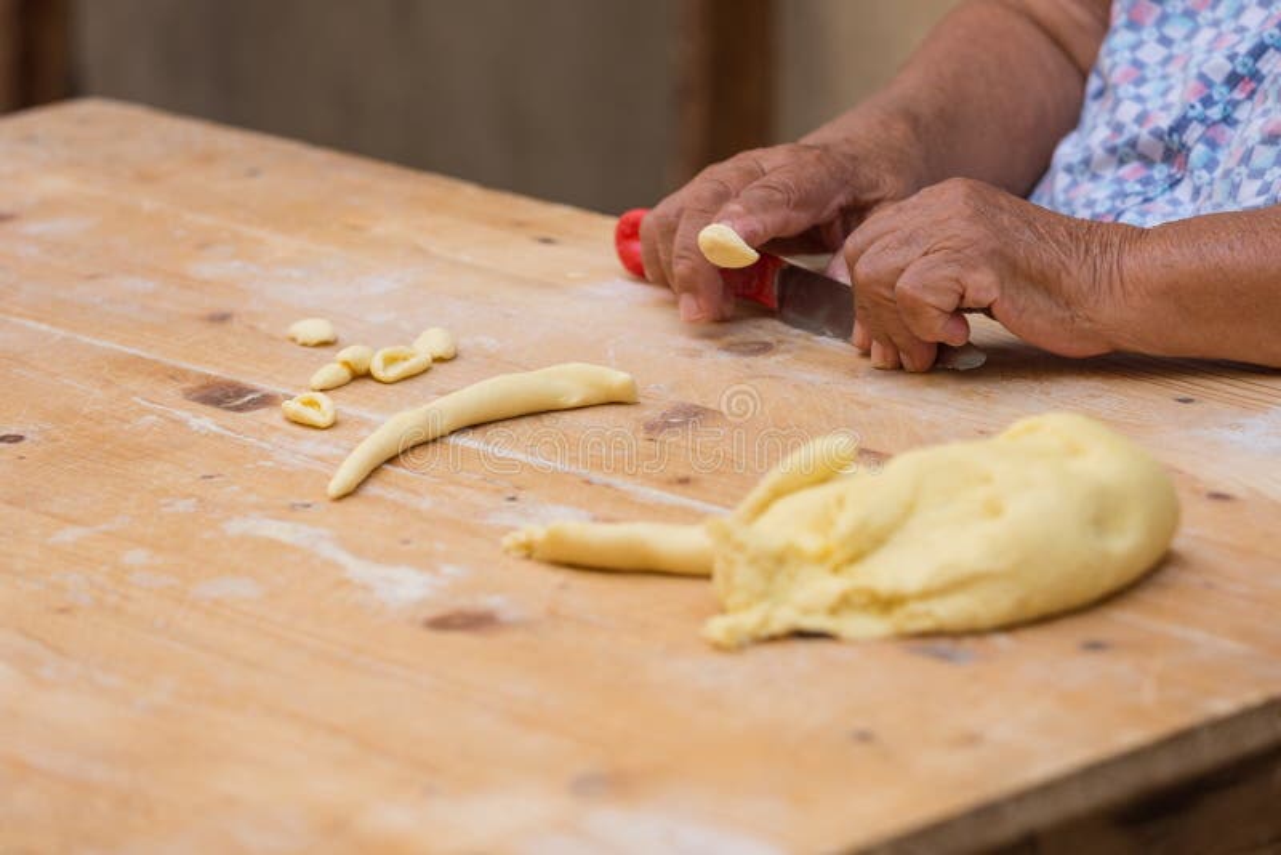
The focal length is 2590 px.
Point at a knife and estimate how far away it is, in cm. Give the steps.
Location: (783, 292)
Opposite edges: (614, 231), (982, 362)
Apparent size = sqrt((982 - 614)**2 + (362 - 231)**2) = 391 px
True size ~ 19.4 cm
Distance from the camera = focal length * true size / apparent size = 2590 * 19.4 / 391 = 128.5 cm
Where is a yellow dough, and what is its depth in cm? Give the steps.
Location: (923, 533)
Opposite edges: (519, 548), (1177, 505)
Apparent size = sqrt((1177 - 519)**2 + (548 - 505)**2) = 659 px
True size ~ 25.1 cm
Distance from the camera = focal length * true size / apparent size = 2590 * 25.1 / 659 = 98.6 cm
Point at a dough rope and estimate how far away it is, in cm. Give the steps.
Location: (482, 410)
Opposite edges: (338, 468), (630, 375)
Apparent size = sqrt((630 - 338)**2 + (468 - 375)**2) = 306 px
True size ~ 13.6 cm
Distance from the camera = focal length * true size / apparent size = 2590 * 13.6 / 306 = 115.1 cm
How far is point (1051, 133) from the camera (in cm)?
144.8
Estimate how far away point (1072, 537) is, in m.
0.975
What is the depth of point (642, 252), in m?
1.321
